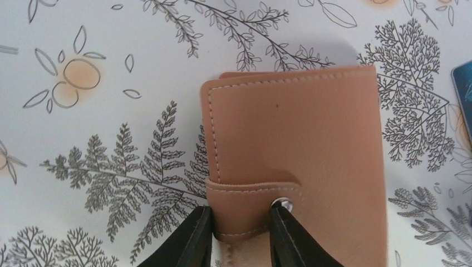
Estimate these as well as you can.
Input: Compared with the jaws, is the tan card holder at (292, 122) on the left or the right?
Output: Right
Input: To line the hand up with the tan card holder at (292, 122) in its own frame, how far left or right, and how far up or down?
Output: Right 2.0 centimetres, up 3.5 centimetres
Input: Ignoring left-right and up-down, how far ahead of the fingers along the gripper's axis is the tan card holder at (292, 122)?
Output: 1.6 centimetres
